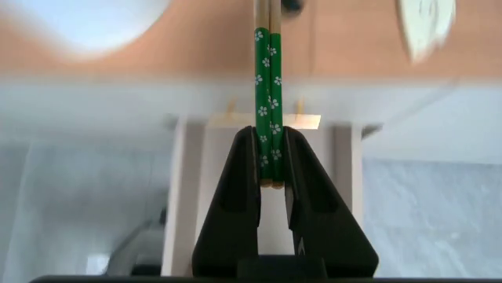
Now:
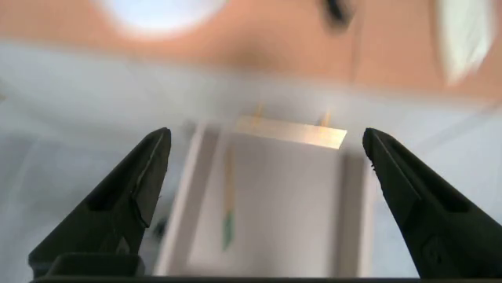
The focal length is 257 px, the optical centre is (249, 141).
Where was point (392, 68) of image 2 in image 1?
[355, 52]
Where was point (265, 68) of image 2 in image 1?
[228, 68]
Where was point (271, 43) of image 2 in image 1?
[231, 40]
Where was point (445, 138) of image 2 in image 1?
[416, 112]
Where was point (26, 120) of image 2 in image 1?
[13, 133]
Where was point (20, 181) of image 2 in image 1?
[24, 187]
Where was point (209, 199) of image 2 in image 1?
[206, 185]
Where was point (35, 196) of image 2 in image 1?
[42, 199]
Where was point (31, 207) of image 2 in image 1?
[40, 209]
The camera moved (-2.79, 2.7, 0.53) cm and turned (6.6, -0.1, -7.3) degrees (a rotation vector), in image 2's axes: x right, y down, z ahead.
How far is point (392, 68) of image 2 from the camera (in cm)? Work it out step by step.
Match in image 1: (355, 52)
Lens distortion: small
Without the rotation = (355, 52) rotated by (-6.6, 0.1, 7.3) degrees = (361, 98)
Parallax in x = 361 - 392 = -31 px
Pixels from centre = 361 - 249 = 112 px
Depth = (focal length × move right - pixels from centre × move ahead) / parallax = (257 × (-2.79) - 112 × 0.53) / (-31) = (-717.03 - 59.36) / (-31) = -776.39 / (-31) = 25.0 cm
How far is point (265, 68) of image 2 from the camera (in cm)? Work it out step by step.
Match in image 1: (228, 68)
Lens distortion: small
Without the rotation = (228, 68) rotated by (-6.6, 0.1, 7.3) degrees = (236, 97)
Parallax in x = 236 - 265 = -29 px
Pixels from centre = 236 - 249 = -13 px
Depth = (focal length × move right - pixels from centre × move ahead) / parallax = (257 × (-2.79) - (-13) × 0.53) / (-29) = (-717.03 - (-6.89)) / (-29) = -710.14 / (-29) = 24.5 cm
